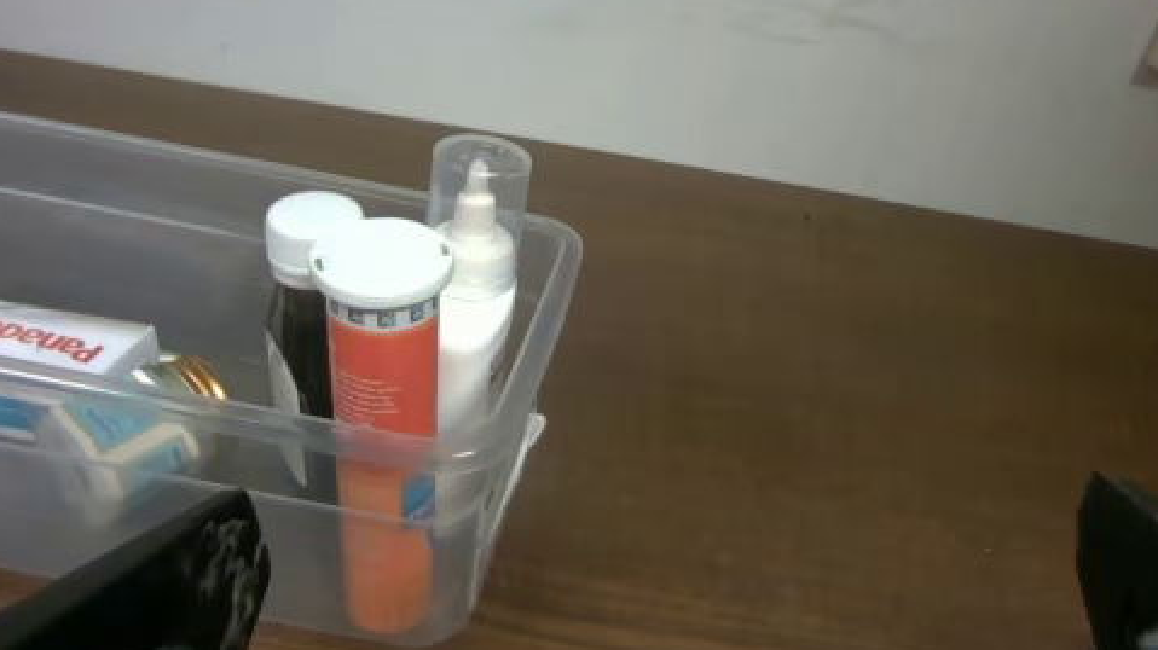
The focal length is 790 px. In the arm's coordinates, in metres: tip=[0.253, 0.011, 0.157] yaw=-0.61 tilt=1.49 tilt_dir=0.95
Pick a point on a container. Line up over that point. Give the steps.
Container: pixel (537, 337)
Where the gripper would land: below the picture
Offset right in the picture: about -0.021 m
Offset up in the picture: about 0.138 m
Picture right, in the arm's axes = (cos(yaw), sin(yaw)) = (cos(-0.61), sin(-0.61)) = (0.820, -0.573)
Picture up, in the arm's axes = (-sin(yaw), cos(yaw)) = (0.573, 0.820)
Move = offset right * picture right + offset up * picture up = -0.021 * (0.820, -0.573) + 0.138 * (0.573, 0.820) = (0.062, 0.125) m
Goal = tip + move = (0.253, 0.011) + (0.062, 0.125) = (0.315, 0.136) m
Distance to move = sqrt(0.062^2 + 0.125^2) = 0.140 m
Lined up before moving (within 0.02 m)? 0.140 >= 0.02, so no
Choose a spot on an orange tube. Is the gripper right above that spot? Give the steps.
Orange tube: pixel (388, 416)
Where the gripper would land: below the picture
Offset right in the picture: about -0.055 m
Offset up in the picture: about 0.090 m
Picture right, in the arm's axes = (cos(yaw), sin(yaw)) = (cos(-0.61), sin(-0.61)) = (0.820, -0.573)
Picture up, in the arm's axes = (-sin(yaw), cos(yaw)) = (0.573, 0.820)
Move = offset right * picture right + offset up * picture up = -0.055 * (0.820, -0.573) + 0.090 * (0.573, 0.820) = (0.006, 0.105) m
Goal = tip + move = (0.253, 0.011) + (0.006, 0.105) = (0.259, 0.116) m
Distance to move = sqrt(0.006^2 + 0.105^2) = 0.105 m
Lined up (within 0.02 m)? 0.105 >= 0.02, so no
